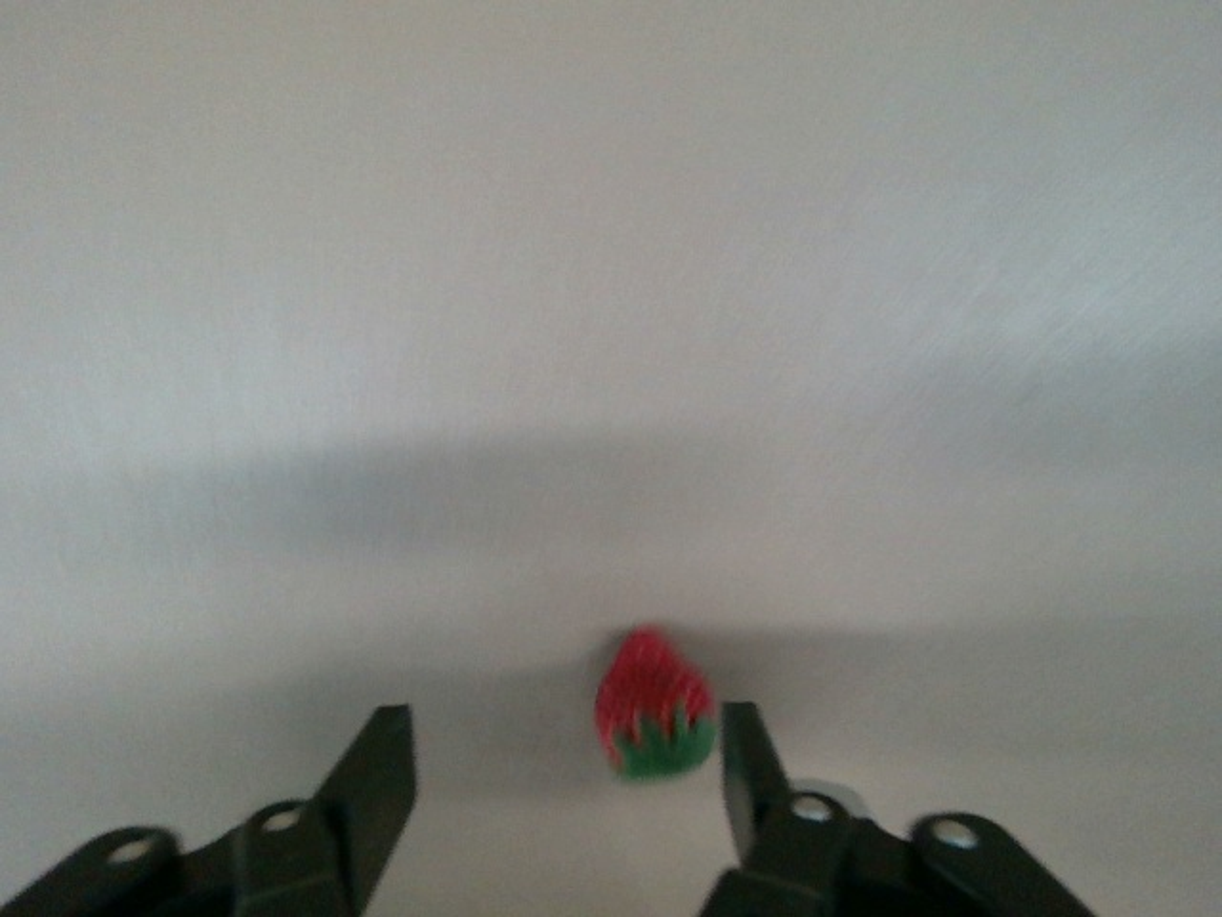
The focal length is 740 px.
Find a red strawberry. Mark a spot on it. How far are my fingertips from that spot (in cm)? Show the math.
Where the fingertips would meet: at (567, 730), depth ~ 16.4 cm
Red strawberry: at (655, 711), depth ~ 18.2 cm
Forward = object depth - fingertip depth = 18.2 - 16.4 = 1.8 cm
Right of the fingertips ~ 2.1 cm
Down from the fingertips ~ 0.2 cm
Total distance = sqrt(forward**2 + right**2 + down**2) = sqrt(1.8**2 + 2.1**2 + 0.2**2) = 2.8 cm
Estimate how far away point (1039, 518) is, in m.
0.189
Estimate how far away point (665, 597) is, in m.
0.202
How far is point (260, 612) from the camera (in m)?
0.221
